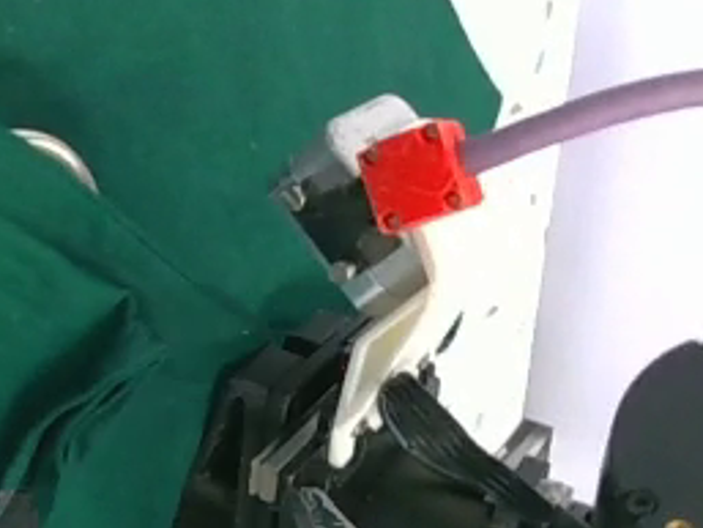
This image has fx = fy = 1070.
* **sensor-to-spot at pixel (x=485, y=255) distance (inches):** 23.0
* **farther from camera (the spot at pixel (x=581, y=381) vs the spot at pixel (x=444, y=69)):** spot at pixel (x=581, y=381)
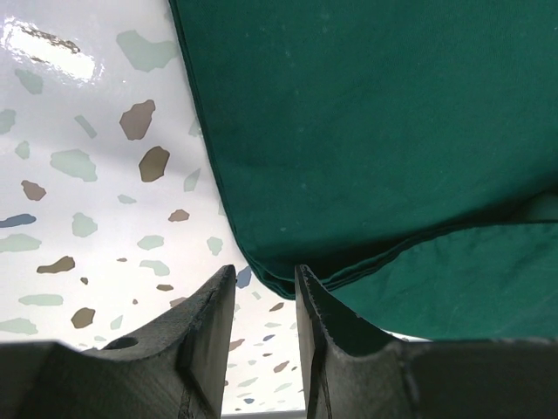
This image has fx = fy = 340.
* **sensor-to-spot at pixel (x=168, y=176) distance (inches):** 6.7
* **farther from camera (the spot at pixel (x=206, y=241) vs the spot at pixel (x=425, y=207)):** spot at pixel (x=425, y=207)
